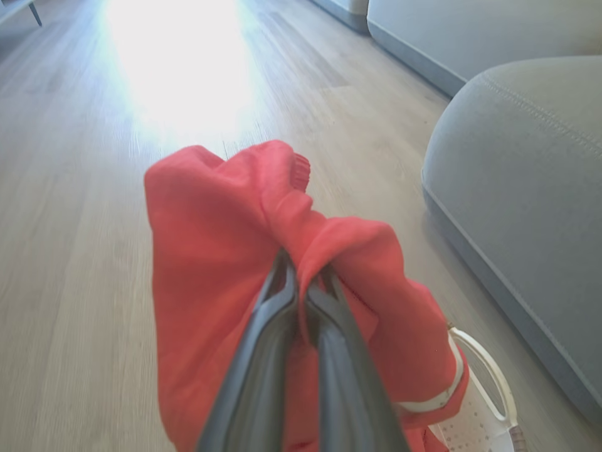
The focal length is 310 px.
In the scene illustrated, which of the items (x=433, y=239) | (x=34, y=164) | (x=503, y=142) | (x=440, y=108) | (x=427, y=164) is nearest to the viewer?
(x=503, y=142)

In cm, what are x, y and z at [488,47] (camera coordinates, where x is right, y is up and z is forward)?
(54.7, 52.1, 84.8)

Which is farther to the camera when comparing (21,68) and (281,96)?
(21,68)

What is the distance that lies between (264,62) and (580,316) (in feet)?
4.621

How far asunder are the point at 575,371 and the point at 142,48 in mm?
1919

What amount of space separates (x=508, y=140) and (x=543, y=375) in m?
0.388

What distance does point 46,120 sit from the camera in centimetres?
103.9

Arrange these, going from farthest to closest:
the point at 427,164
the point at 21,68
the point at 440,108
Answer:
1. the point at 21,68
2. the point at 440,108
3. the point at 427,164

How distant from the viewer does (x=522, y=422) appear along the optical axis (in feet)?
1.450

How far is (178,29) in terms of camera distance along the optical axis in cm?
170.0

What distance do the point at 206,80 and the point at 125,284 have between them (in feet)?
3.087

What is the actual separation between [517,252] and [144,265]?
2.183 ft

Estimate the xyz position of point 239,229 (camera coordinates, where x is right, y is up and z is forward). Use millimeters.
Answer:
(-22, -1, 112)

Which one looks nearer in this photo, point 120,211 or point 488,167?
point 488,167

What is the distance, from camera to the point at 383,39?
4.407ft

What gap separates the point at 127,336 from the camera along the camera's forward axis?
54.1cm

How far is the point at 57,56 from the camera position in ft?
4.741

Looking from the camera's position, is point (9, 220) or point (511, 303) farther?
point (9, 220)

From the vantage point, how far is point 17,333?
549 mm

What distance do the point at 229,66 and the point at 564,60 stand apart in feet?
3.994

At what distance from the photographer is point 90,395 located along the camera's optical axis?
48.1 centimetres

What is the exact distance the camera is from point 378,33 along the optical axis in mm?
1370

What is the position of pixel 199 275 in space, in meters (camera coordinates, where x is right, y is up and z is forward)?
(-0.037, -0.018, 0.113)
